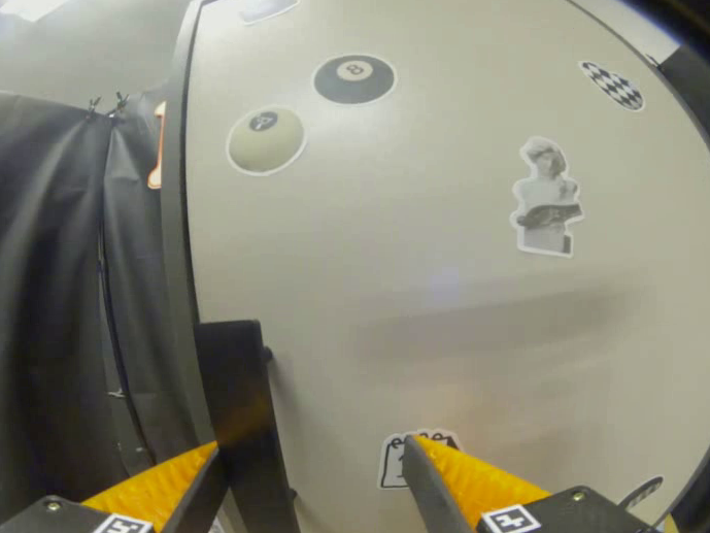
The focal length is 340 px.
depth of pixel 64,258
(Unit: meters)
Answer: 0.523
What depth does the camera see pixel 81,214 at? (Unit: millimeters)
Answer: 570
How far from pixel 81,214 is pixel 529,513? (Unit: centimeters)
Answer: 86.1
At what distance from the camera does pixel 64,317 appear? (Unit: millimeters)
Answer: 500
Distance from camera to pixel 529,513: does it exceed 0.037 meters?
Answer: yes
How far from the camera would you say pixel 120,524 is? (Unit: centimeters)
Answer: 4.6
